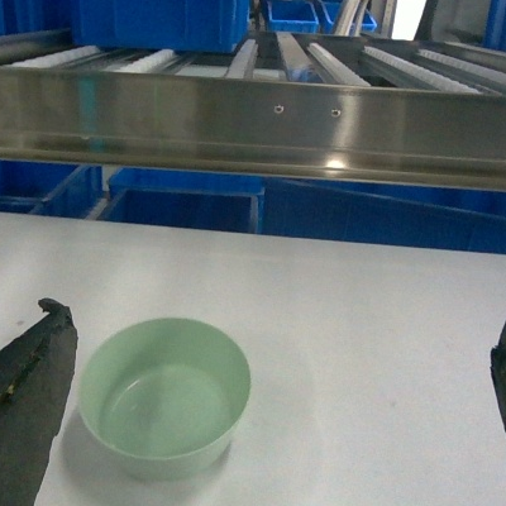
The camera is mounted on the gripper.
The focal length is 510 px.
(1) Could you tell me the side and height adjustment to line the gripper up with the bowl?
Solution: 7 cm left, 25 cm down
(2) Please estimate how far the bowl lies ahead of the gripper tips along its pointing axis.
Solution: 19 cm
